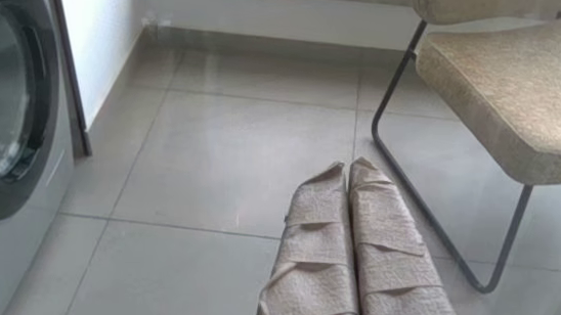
What is the depth value of the spot at (278, 117)?
A: 0.89 metres
B: 1.80 metres
-> B
Compared with the spot at (519, 268), is the spot at (276, 10) closer to the camera?
A: No
B: Yes
-> A
How much more distant from the viewpoint is the spot at (494, 198) than the spot at (38, 85)?
A: 0.59 metres
B: 0.16 metres
C: 0.31 metres
D: 1.13 metres
-> C
The spot at (477, 97) is how far from the camera?
A: 1.31 metres
B: 0.91 metres
-> A
What's the camera's distance to the spot at (17, 218)?
A: 2.69 metres
B: 0.60 metres
C: 1.27 metres
-> C
Could you tell me how far apart the spot at (276, 10) and the spot at (278, 117) really are?
A: 0.08 metres
B: 0.17 metres
C: 0.04 metres
D: 0.36 metres
-> D
